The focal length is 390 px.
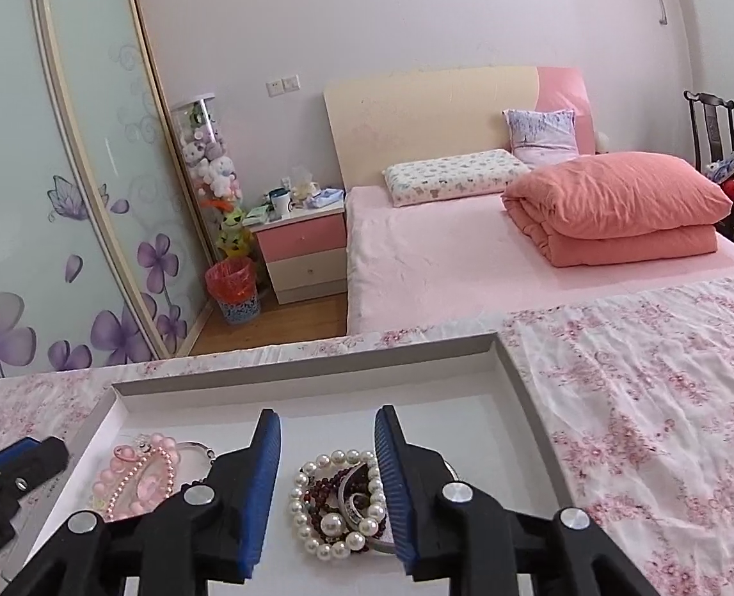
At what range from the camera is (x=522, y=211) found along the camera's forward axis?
1287 millimetres

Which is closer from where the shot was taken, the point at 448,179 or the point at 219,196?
the point at 448,179

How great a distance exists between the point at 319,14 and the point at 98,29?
43.47 inches

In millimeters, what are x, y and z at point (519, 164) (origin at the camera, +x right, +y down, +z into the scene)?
(702, -607, 1631)

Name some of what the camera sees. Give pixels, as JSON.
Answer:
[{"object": "white pearl bracelet", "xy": [333, 506]}]

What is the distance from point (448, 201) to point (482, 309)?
805 mm

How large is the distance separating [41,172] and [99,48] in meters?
0.773

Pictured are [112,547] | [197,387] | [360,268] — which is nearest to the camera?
[112,547]

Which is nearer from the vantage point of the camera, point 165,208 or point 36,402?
point 36,402

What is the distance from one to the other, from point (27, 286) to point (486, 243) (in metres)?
1.443

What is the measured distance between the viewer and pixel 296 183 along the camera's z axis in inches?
78.67

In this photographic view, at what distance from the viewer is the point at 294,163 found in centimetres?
202.1

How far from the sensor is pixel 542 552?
6.2cm

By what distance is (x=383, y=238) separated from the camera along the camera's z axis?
1.388 metres

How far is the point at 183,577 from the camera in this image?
0.157ft

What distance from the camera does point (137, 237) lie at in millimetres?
1491

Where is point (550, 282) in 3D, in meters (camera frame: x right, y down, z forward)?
(0.481, -0.045, 0.957)

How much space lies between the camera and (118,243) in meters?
1.348
